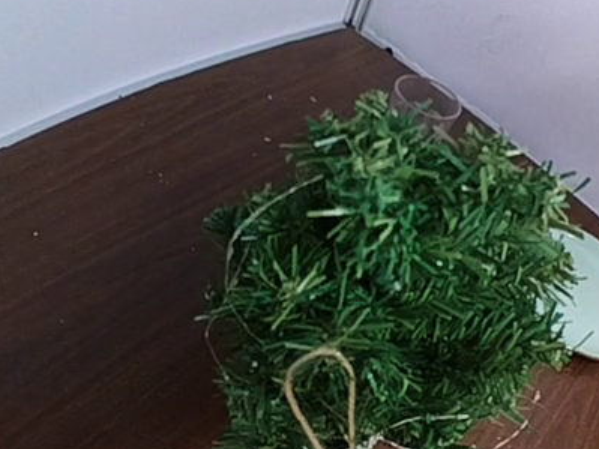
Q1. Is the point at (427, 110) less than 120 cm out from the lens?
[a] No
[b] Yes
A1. b

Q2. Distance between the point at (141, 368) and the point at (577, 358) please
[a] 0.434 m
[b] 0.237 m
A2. a

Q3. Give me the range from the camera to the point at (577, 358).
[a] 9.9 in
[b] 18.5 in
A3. b

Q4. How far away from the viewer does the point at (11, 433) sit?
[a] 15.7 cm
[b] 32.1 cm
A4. b

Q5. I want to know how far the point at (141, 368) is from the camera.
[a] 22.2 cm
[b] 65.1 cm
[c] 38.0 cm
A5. c

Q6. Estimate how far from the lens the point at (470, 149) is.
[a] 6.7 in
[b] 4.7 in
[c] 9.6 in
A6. a

